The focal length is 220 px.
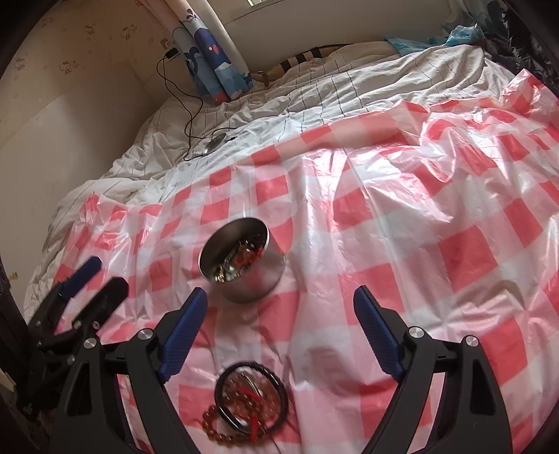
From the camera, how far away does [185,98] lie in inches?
29.57

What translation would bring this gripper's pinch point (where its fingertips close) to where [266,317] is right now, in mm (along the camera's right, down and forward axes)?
(-17, 54, 90)

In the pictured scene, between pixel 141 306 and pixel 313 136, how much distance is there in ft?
1.472

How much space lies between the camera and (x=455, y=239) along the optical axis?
0.538ft

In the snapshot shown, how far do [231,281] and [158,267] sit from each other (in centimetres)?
21.3

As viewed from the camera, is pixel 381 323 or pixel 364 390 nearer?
pixel 381 323

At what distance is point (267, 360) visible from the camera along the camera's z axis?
0.625 ft

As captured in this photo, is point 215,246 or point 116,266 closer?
point 215,246

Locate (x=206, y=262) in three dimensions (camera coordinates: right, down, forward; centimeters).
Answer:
(-9.5, 3.6, 26.5)

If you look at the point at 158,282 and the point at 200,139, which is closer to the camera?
the point at 158,282

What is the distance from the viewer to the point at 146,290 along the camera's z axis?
33.3 centimetres

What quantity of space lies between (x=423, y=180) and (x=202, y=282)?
0.325 m

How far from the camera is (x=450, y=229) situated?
0.169m

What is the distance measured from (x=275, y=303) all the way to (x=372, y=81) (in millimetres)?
606

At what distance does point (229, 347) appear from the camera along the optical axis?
0.704ft

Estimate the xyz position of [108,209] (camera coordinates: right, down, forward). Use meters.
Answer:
(-0.464, -0.068, 0.441)

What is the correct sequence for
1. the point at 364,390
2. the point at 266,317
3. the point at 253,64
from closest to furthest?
1. the point at 364,390
2. the point at 266,317
3. the point at 253,64

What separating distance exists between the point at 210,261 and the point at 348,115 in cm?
40.0

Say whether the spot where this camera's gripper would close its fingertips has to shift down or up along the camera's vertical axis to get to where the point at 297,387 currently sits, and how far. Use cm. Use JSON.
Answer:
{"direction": "down", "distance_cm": 9.4}

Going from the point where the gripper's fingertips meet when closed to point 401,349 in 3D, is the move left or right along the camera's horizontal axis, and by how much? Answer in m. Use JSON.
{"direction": "right", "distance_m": 0.045}

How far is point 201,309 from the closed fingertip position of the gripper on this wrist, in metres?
0.050

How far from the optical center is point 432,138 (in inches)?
10.05

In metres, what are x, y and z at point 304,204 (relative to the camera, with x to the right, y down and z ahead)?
(0.031, -0.039, 0.275)

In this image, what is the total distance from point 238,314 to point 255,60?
1041mm

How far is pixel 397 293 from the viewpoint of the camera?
0.175 m

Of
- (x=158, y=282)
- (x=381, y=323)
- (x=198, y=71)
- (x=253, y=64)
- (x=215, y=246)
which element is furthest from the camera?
(x=253, y=64)

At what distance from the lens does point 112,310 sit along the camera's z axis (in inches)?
4.02
